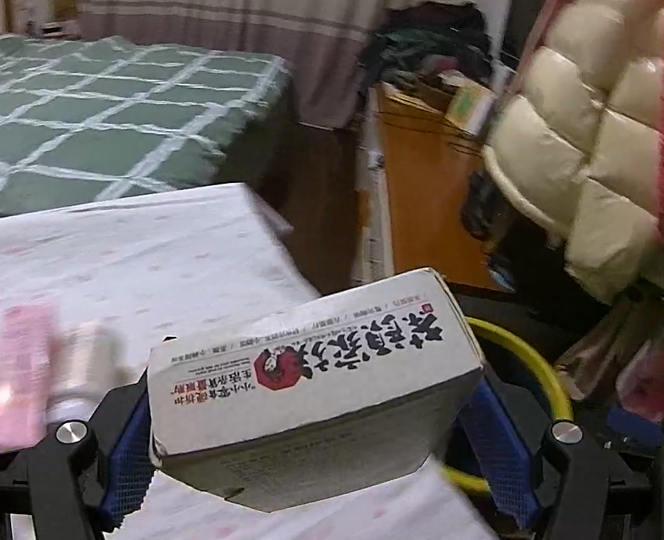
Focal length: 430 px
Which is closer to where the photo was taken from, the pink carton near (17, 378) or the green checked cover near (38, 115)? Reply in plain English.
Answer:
The pink carton is the nearer one.
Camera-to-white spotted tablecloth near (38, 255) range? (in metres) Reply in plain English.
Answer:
Roughly 0.361 m.
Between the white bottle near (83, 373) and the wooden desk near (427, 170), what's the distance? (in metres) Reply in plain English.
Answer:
Straight line: 1.149 m.
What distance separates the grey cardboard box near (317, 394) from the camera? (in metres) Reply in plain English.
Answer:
The camera is 0.087 m from the grey cardboard box near (317, 394).
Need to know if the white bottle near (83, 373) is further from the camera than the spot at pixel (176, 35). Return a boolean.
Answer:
False
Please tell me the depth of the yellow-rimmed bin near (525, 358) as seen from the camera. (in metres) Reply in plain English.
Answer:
It's about 0.488 m away.
